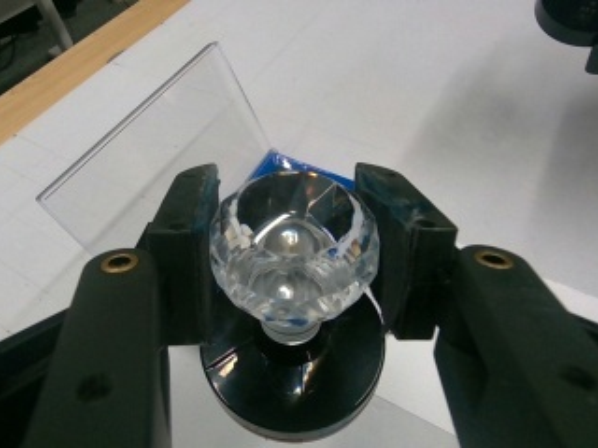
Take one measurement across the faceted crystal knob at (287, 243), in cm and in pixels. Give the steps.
Real size ≈ 3.6 cm
Edge pixels: (237, 193), (349, 305)
Size in pixels = sqrt((349 - 237)^2 + (305 - 193)^2) = 158 px
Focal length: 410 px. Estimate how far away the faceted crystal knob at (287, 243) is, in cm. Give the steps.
Depth = focal length * real size / size in pixels = 410 * 3.6 / 158 = 9.3 cm
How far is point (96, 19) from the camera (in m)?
1.830
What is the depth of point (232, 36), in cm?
41.4
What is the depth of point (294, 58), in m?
0.382
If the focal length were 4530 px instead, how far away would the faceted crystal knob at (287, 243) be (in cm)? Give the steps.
Depth = focal length * real size / size in pixels = 4530 * 3.6 / 158 = 103.2 cm
